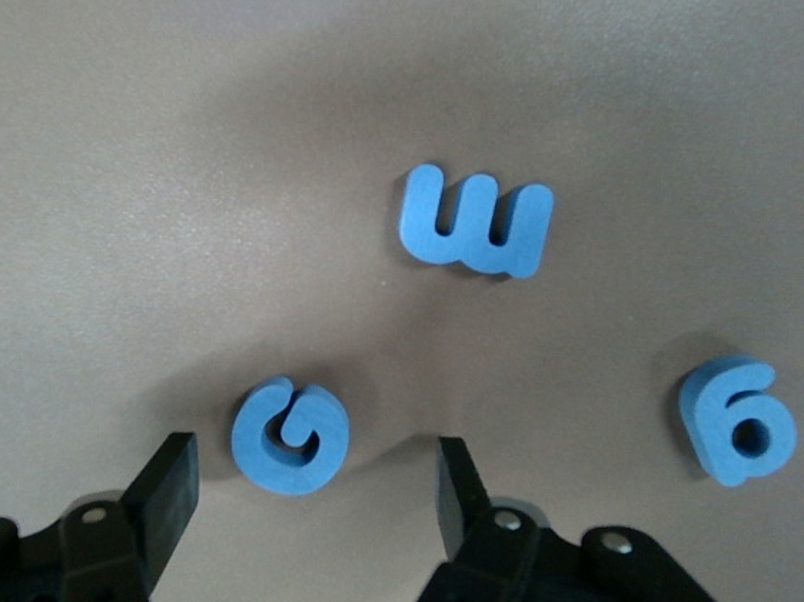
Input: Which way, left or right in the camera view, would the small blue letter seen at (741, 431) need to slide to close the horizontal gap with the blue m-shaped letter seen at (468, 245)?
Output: left
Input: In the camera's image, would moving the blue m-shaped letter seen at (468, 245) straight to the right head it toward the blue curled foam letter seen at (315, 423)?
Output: no
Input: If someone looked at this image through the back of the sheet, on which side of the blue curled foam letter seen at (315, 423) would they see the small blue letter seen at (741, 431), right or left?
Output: left
